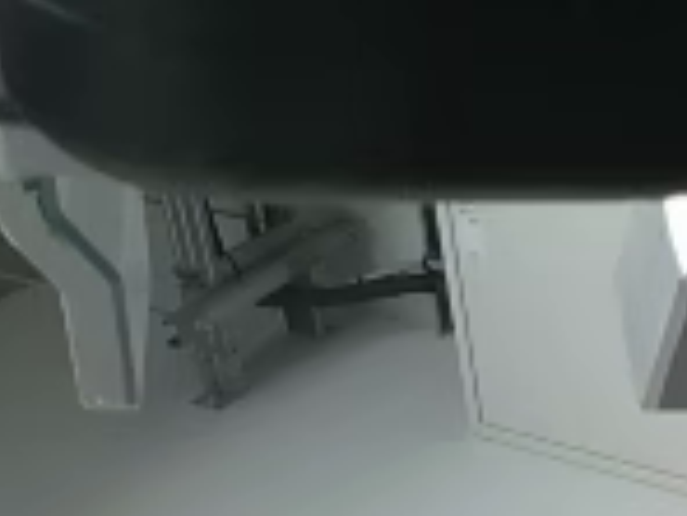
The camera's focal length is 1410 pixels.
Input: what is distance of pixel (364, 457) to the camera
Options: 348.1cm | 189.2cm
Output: 189.2cm
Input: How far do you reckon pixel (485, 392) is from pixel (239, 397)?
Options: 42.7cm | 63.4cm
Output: 42.7cm
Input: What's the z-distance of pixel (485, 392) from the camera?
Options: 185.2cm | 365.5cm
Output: 185.2cm
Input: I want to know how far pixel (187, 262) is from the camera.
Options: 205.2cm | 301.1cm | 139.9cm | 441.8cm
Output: 205.2cm
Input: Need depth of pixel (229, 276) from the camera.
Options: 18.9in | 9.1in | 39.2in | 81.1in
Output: 81.1in
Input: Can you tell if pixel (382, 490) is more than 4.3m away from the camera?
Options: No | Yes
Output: No
